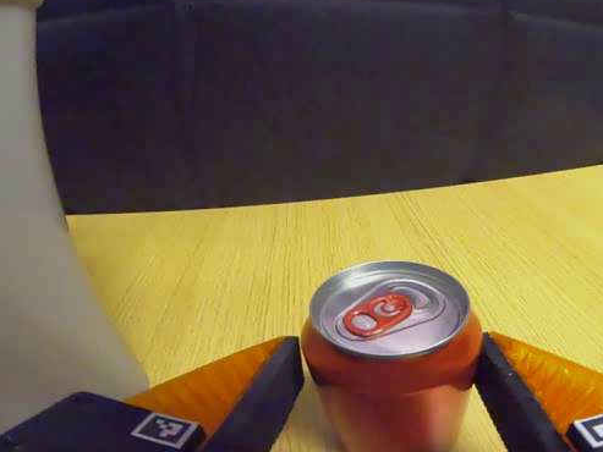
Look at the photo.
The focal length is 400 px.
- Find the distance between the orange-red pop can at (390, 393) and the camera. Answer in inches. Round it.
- 4 inches
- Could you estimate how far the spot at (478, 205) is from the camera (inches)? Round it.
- 16 inches
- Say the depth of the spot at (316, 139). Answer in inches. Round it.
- 17 inches
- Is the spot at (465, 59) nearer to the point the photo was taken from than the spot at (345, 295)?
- no
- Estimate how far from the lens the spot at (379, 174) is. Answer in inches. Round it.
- 18 inches
